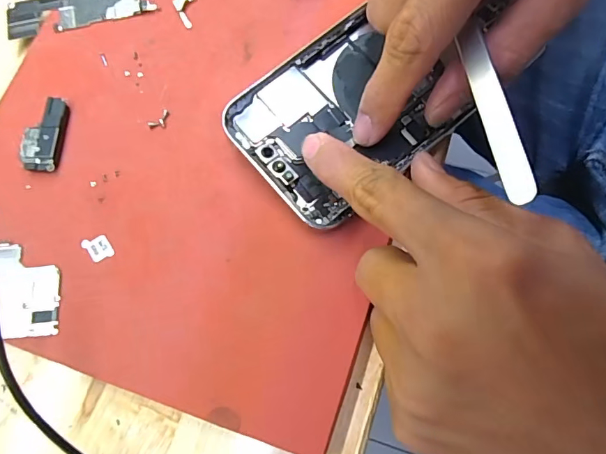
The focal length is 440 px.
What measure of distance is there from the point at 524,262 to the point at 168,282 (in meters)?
0.133

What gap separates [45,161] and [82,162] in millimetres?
15

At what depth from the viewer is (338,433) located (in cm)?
17.3

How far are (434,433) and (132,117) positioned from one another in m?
0.183

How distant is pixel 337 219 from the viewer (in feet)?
0.609

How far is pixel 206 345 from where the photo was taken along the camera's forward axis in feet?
0.581

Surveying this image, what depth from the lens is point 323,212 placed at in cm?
19.1

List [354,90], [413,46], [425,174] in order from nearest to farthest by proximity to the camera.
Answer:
[413,46], [425,174], [354,90]

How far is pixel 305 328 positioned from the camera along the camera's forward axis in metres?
0.183

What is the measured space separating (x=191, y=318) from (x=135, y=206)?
0.188 ft

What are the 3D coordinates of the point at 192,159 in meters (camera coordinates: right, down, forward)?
(-0.050, -0.031, 0.202)

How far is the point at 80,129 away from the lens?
0.206 metres

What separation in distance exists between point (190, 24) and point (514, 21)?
14.8 cm

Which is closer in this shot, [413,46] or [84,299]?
[413,46]

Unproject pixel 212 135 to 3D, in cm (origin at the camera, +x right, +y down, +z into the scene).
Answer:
(-4.2, -4.2, 20.5)

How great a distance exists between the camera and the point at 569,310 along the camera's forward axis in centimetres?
12.0

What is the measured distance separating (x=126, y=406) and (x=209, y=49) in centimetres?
16.9

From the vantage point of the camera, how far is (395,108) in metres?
0.175

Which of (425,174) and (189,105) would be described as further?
(189,105)

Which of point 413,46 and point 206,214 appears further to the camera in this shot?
point 206,214

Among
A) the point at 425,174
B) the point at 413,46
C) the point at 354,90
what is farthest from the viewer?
the point at 354,90

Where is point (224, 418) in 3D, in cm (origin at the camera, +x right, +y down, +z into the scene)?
(-3.1, 7.5, 16.7)

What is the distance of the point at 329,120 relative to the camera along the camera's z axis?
198mm
